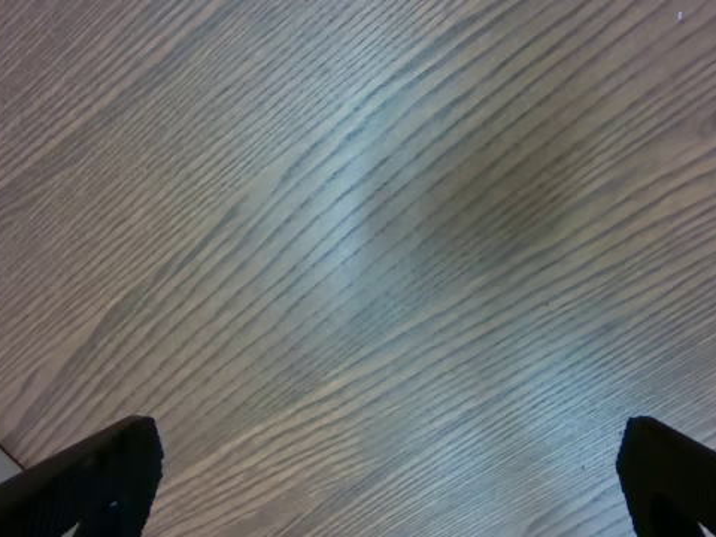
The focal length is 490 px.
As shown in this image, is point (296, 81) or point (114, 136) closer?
point (296, 81)

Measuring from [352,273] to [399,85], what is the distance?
11.0cm

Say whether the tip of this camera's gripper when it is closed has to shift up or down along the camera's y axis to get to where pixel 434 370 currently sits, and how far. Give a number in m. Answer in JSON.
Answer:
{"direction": "down", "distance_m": 0.030}

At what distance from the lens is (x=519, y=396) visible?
0.299 metres

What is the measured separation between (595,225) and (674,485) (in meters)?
0.218

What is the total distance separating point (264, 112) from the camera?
0.276 meters

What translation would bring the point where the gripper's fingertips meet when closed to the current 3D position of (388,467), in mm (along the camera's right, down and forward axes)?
(16, 100, 230)

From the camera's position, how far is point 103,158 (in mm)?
297

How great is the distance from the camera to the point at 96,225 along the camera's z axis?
0.309 meters

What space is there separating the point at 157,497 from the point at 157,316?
0.462ft

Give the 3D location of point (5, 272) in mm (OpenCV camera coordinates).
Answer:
(-231, 2, 326)

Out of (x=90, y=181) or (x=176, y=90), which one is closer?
(x=176, y=90)

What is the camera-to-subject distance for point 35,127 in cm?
29.8

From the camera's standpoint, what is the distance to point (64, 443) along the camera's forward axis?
1.168 ft

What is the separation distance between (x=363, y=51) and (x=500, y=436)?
0.247 meters

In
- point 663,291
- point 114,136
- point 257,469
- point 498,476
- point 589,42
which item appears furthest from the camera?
point 257,469

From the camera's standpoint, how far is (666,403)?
287mm

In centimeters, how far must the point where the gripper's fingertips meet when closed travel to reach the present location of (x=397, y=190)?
19.9

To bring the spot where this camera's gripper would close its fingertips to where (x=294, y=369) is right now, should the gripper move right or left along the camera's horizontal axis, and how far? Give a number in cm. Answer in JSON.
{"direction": "left", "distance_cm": 4.5}

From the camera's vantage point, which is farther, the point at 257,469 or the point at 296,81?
the point at 257,469

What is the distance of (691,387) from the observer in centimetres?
28.3

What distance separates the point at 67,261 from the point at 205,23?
17.3cm

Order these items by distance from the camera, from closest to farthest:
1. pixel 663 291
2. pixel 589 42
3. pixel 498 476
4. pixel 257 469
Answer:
1. pixel 589 42
2. pixel 663 291
3. pixel 498 476
4. pixel 257 469

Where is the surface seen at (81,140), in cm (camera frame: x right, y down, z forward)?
(-16.5, -7.6, 29.6)

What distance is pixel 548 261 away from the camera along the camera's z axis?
275mm

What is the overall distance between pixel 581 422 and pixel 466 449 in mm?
75

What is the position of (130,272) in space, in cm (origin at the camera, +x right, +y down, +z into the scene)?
(-14.4, 0.2, 31.4)
